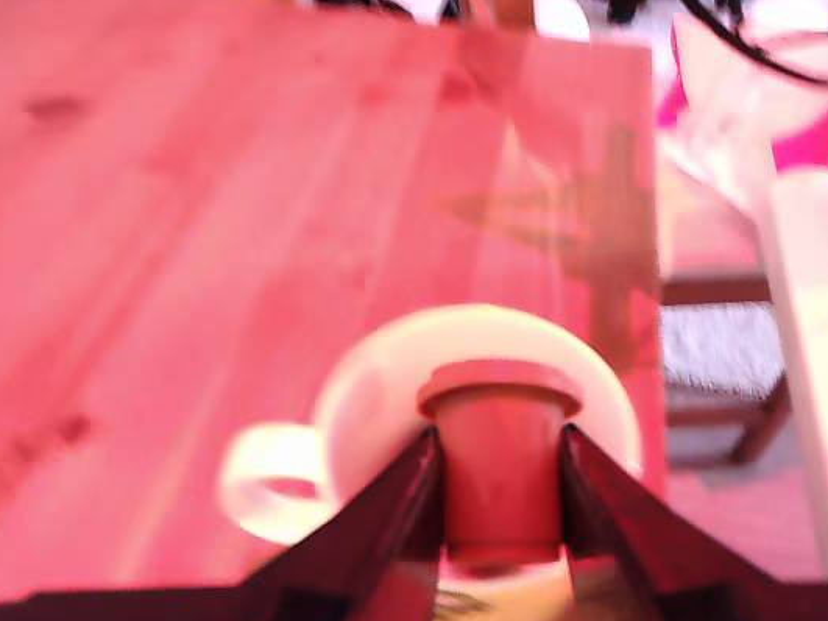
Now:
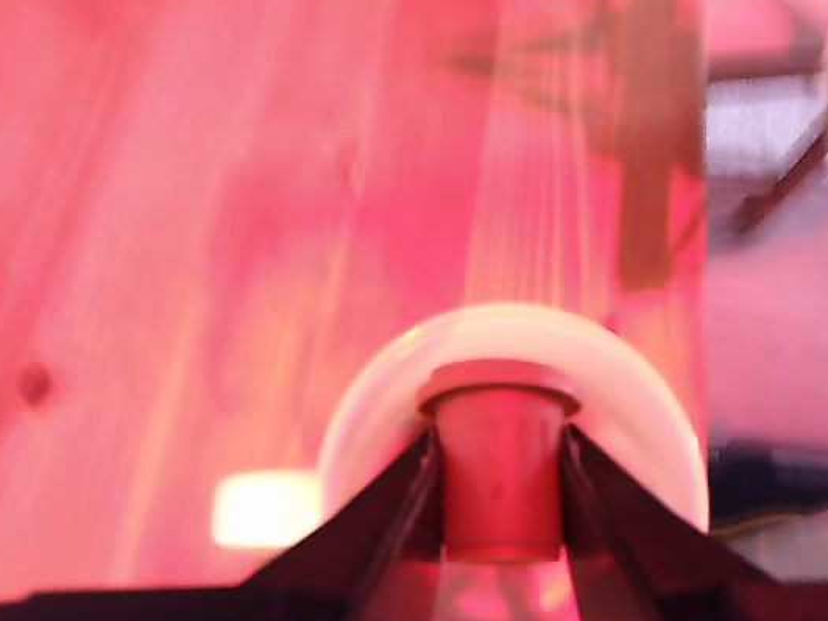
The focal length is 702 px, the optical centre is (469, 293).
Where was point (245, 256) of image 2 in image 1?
[271, 337]
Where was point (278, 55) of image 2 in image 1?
[315, 201]
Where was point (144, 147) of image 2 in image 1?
[199, 258]
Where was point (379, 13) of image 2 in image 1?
[398, 176]
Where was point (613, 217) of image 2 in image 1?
[584, 318]
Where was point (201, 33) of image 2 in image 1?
[257, 186]
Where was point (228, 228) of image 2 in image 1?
[259, 316]
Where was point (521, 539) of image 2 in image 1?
moved
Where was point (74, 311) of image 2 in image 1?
[119, 373]
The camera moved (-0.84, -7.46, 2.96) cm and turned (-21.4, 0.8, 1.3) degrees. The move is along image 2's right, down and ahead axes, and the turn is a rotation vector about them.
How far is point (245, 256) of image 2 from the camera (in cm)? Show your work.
Match in image 1: (271, 337)
Lens distortion: small
With the camera's turn undone = (271, 337) rotated by (21.4, -0.8, -1.3) degrees = (249, 72)
Disparity in y = 72 - 256 = -184 px
Pixels from centre = 72 - 293 = -221 px
Depth = (focal length * move down - pixels from centre * move ahead) / disparity = (702 * (-7.46) - (-221) * 2.96) / (-184) = (-5236.92 - (-654.16)) / (-184) = -4582.76 / (-184) = 24.9 cm
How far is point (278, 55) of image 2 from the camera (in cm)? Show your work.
Match in image 1: (315, 201)
Lens distortion: small
With the camera's turn undone = (315, 201) rotated by (21.4, -0.8, -1.3) degrees = (278, -90)
Disparity in y = -90 - 55 = -145 px
Pixels from centre = -90 - 293 = -383 px
Depth = (focal length * move down - pixels from centre * move ahead) / disparity = (702 * (-7.46) - (-383) * 2.96) / (-145) = (-5236.92 - (-1133.68)) / (-145) = -4103.24 / (-145) = 28.3 cm
